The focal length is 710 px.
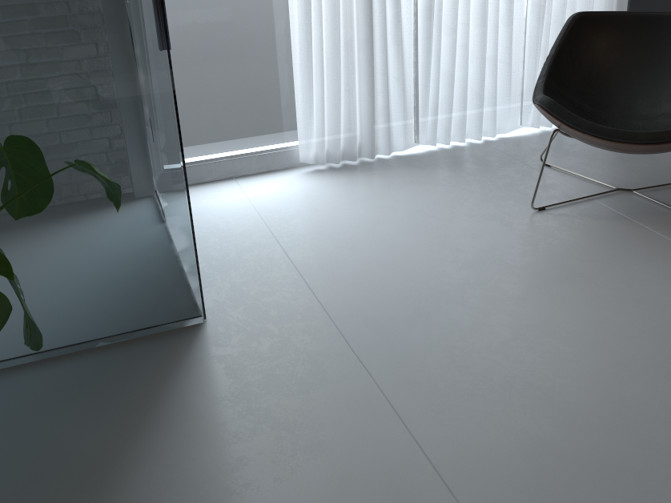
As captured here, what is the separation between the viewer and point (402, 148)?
3494 mm

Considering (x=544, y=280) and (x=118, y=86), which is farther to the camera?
(x=544, y=280)

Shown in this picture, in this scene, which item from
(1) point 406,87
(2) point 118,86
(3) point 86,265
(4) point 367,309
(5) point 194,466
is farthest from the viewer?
(1) point 406,87

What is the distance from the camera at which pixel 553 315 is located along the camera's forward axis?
7.03 feet

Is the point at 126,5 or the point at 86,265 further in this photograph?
the point at 86,265

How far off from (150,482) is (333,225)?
1383 mm

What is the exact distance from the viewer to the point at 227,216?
292 cm

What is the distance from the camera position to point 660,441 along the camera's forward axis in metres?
1.65

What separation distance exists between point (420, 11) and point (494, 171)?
0.83m

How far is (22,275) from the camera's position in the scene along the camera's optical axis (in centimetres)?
195

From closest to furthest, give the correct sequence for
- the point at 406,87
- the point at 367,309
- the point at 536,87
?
the point at 367,309 → the point at 536,87 → the point at 406,87

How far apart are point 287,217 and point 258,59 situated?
2.67ft

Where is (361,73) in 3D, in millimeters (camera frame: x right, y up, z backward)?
(123, 839, -3279)

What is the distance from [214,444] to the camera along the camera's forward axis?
1720 mm

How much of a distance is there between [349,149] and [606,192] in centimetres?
118

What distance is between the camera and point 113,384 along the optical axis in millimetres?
1946

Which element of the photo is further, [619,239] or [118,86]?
[619,239]

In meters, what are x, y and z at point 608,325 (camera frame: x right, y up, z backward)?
(0.80, -0.21, -2.08)

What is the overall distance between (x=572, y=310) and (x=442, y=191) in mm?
1029

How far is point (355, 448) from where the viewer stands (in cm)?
169

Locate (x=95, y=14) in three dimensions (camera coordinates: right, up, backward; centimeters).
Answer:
(-60, 60, -174)

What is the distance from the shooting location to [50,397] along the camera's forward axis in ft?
6.27

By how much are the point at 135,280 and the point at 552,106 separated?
161 cm
